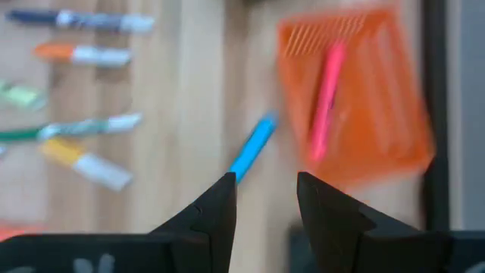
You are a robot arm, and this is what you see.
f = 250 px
To be in line with the orange basket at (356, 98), the fingertips should slide 4 inches right.
Judging by eye, the orange basket is 10 inches from the camera.
